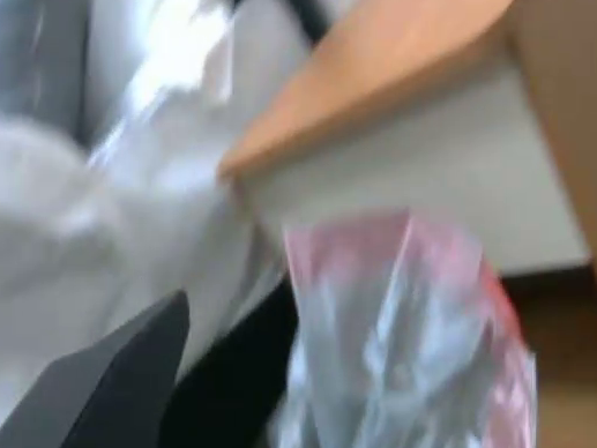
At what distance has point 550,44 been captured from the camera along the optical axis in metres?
0.371

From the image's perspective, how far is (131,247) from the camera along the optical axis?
1.898ft

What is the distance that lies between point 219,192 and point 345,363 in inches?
18.55

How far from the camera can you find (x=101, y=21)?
2.652ft

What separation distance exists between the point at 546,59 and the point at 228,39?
47.6 centimetres

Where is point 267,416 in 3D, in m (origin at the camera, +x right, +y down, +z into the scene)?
(-0.038, 0.189, 0.746)

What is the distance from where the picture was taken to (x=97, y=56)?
2.686 ft

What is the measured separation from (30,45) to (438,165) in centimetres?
53.4

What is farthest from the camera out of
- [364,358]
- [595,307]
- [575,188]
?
[595,307]

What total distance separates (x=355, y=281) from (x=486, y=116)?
0.181 m

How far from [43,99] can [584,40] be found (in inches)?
24.58

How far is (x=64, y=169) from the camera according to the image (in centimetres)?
55.4

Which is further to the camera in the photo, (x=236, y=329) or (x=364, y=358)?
(x=236, y=329)

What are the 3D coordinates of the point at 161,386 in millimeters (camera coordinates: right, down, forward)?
(-26, 24, 114)

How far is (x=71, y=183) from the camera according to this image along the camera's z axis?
0.550 metres

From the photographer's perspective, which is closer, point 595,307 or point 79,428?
point 79,428

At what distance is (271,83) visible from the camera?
2.665ft

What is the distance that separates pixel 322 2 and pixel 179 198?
1.188ft

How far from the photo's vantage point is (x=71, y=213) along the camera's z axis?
53.3 cm

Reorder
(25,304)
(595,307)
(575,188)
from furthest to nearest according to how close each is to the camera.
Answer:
(595,307) > (25,304) > (575,188)

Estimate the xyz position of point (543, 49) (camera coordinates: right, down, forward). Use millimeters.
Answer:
(167, -90, 366)

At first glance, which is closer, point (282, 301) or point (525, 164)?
point (525, 164)

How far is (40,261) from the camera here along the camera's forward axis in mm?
540
